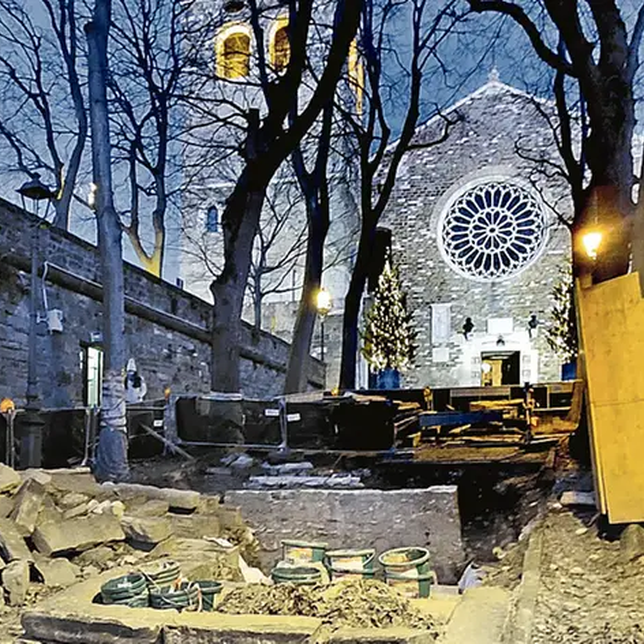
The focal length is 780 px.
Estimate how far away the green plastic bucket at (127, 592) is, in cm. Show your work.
Edge pixels: (99, 590), (150, 590)
Real span ≈ 32.8 cm
Apparent span = 150 − 99 = 51 px
Distance = focal length × real span / apparent span = 780 × 32.8 / 51 = 501.6 cm
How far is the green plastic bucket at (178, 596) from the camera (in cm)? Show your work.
Edge pixels: (148, 598), (201, 597)
Real span ≈ 34.5 cm
Apparent span = √((201 − 148)² + (598 − 597)²) = 53 px
Distance = focal length × real span / apparent span = 780 × 34.5 / 53 = 507.7 cm
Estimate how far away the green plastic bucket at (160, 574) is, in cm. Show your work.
Edge pixels: (139, 570), (181, 570)
Real span ≈ 29.6 cm
Apparent span = 181 − 139 = 42 px
Distance = focal length × real span / apparent span = 780 × 29.6 / 42 = 549.7 cm
